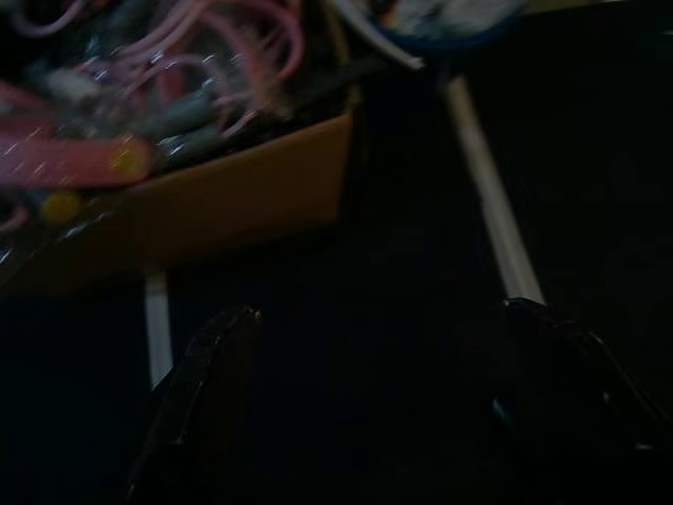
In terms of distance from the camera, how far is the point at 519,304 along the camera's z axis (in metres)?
0.111

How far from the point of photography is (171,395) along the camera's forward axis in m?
0.074

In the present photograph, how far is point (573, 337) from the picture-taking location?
0.279 ft

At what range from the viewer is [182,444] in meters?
0.067

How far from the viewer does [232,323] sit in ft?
0.310
